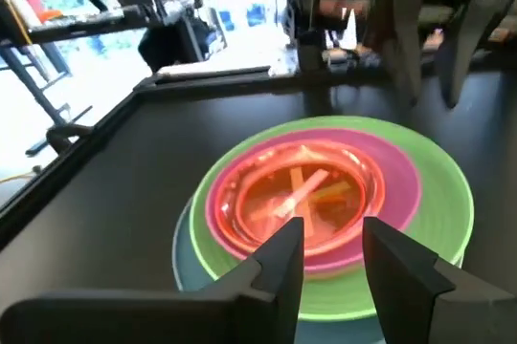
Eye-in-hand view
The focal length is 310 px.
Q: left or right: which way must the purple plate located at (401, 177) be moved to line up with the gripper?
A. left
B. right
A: A
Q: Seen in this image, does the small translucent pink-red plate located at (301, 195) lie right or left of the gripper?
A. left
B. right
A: A
